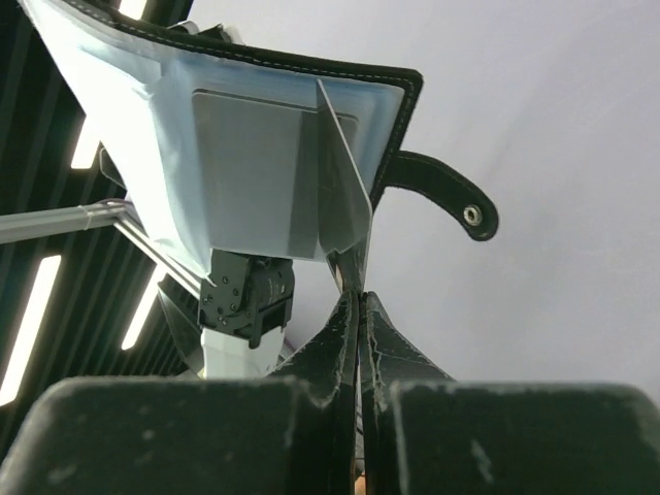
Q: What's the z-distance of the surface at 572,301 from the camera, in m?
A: 0.572
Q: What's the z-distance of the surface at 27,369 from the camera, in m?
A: 2.968
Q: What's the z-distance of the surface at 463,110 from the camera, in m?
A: 0.585
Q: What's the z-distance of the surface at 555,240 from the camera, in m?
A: 0.566
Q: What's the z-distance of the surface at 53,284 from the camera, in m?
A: 2.722
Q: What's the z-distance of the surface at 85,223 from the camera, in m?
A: 0.835
